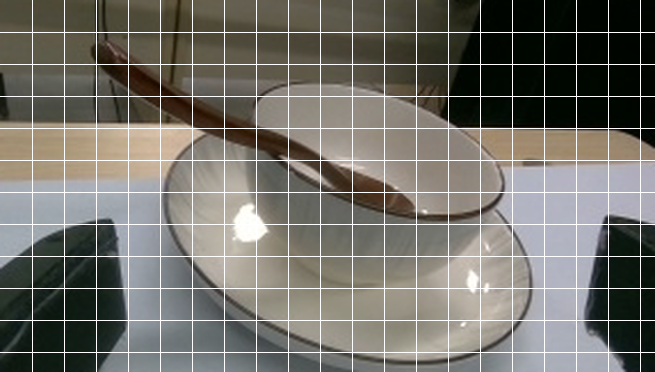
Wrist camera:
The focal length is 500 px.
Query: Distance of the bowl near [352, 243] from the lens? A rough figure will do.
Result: ~182mm
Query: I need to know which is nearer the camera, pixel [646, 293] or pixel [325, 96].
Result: pixel [646, 293]
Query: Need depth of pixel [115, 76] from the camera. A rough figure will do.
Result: ~120mm
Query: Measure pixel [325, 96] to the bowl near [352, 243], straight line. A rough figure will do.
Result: ~102mm
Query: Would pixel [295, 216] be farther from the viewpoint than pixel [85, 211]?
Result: no
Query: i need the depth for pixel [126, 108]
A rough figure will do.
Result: ~1539mm
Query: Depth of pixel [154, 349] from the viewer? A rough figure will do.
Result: ~184mm
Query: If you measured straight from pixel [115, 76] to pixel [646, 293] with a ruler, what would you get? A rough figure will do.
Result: ~119mm
